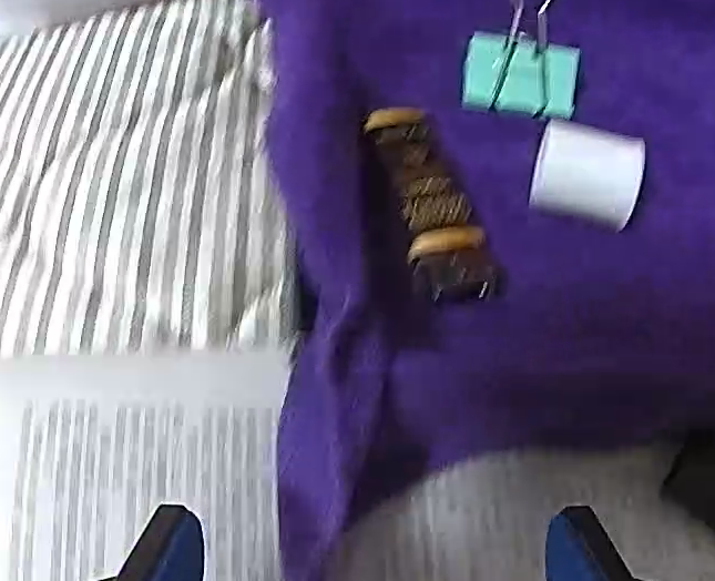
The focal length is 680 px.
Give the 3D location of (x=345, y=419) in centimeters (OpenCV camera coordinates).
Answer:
(-0.3, 2.7, 14.1)

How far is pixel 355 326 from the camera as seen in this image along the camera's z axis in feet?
0.507

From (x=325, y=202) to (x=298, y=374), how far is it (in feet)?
0.190

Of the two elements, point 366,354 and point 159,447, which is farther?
point 159,447

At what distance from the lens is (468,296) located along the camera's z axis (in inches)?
7.88

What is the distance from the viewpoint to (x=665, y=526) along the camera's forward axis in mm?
168

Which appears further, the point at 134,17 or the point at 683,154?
the point at 134,17

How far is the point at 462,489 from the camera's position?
175 mm

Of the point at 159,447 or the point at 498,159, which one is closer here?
the point at 159,447

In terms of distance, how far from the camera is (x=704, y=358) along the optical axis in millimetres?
193

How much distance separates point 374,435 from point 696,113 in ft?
0.666

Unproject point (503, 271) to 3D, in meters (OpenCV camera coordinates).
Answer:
(0.046, -0.006, 0.209)

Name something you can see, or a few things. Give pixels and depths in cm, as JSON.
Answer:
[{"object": "teal binder clip", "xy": [520, 73], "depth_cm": 24.4}, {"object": "purple cloth", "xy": [664, 238], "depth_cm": 21.8}]

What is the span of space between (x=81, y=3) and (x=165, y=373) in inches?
7.72

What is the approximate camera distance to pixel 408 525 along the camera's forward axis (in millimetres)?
170

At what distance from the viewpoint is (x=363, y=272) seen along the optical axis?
0.563 feet

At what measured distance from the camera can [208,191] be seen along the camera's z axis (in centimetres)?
23.1

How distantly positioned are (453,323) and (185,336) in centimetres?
8.0
